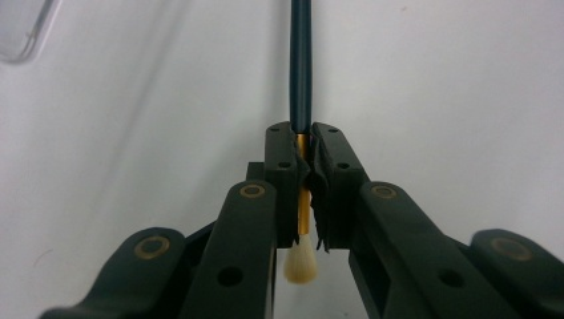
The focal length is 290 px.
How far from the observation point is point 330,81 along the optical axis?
0.401ft

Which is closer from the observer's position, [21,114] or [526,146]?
[21,114]

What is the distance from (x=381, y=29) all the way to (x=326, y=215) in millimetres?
87

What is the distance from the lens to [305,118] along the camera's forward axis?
0.10 m

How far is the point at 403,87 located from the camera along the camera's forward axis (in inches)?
4.94

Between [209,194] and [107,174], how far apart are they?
41 millimetres

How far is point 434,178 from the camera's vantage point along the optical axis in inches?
5.09

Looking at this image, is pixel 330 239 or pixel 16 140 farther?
pixel 16 140

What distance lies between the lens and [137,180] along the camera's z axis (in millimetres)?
117

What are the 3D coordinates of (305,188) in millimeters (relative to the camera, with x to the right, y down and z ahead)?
(7, 9, 92)

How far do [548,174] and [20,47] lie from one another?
0.755 ft

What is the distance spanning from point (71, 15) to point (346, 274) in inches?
6.08

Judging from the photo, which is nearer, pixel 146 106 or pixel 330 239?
pixel 330 239

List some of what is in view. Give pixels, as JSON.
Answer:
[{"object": "gold ferrule", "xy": [302, 193]}]

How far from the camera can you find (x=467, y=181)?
0.13m

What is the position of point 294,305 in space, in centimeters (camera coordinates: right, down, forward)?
(0.6, 6.4, 12.6)

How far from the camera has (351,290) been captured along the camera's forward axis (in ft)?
0.42

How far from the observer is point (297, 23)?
102 mm
